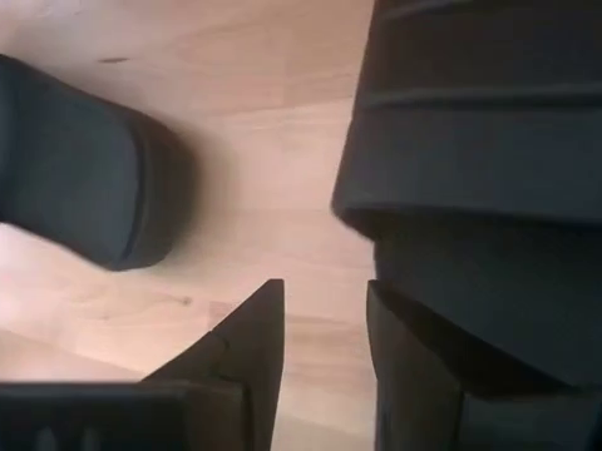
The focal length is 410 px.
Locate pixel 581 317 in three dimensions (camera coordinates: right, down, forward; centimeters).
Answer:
(9.0, 2.9, 13.2)

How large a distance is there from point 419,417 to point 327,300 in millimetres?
107

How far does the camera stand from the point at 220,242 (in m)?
0.204

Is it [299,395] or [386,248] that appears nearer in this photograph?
[386,248]

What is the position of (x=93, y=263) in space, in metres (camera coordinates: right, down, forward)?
(-0.105, 0.019, 0.203)

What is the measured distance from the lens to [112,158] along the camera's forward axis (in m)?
0.195

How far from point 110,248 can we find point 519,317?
176 millimetres

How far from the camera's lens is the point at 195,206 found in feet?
0.695

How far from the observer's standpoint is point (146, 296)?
23.0cm

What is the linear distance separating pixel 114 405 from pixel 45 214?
9.05 inches

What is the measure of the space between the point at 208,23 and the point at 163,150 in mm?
71

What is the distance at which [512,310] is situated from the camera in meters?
0.140

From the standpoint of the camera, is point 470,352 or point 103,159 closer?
point 470,352

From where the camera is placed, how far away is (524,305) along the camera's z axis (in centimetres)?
13.9

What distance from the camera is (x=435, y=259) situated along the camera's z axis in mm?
152

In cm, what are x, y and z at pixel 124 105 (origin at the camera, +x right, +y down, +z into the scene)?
(-10.4, -7.1, 23.8)

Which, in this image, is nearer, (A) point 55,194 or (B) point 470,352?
(B) point 470,352

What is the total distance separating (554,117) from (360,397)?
125mm

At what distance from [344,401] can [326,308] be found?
1.56 inches

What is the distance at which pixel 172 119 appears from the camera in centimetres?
22.0

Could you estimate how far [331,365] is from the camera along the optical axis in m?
0.176

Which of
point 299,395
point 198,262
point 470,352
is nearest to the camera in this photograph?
point 470,352

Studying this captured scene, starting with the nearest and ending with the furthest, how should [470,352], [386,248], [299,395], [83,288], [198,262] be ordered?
[470,352]
[386,248]
[299,395]
[198,262]
[83,288]
